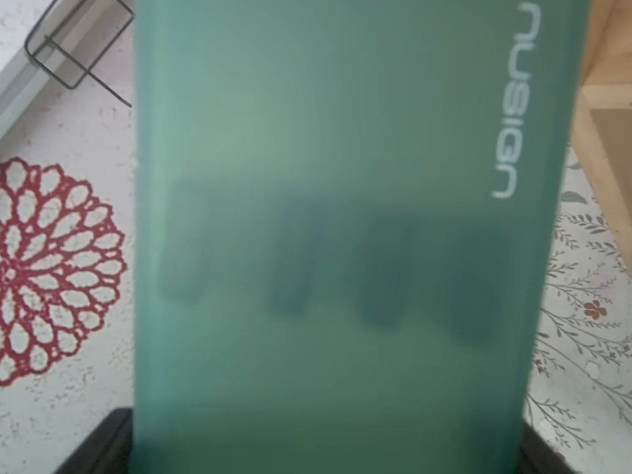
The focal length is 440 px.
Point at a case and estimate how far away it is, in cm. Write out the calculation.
Pixel: (333, 142)
Edges: (136, 253), (548, 256)
Span in the image = √((548 − 136)² + (256 − 253)²) = 412 px
True span ≈ 6.9 cm
Distance = focal length × true span ÷ span in the image = 440 × 6.9 ÷ 412 = 7.4 cm
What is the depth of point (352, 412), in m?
0.077
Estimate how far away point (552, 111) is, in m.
0.068
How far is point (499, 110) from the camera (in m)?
0.068
